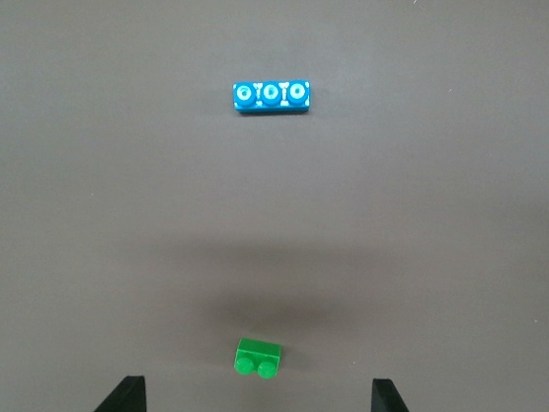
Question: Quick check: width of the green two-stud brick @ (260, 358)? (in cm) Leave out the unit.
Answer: 4.6

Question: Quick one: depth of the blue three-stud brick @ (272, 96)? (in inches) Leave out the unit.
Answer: 18.1

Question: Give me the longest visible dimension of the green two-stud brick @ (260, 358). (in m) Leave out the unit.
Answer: 0.065

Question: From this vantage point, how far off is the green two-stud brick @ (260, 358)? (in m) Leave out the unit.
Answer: 0.548

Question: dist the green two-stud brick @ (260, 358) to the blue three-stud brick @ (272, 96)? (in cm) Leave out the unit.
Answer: 35.3

